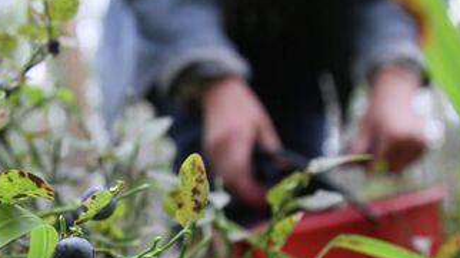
| distance from camera to the jacket cuff at 199,70 | 111.5 centimetres |
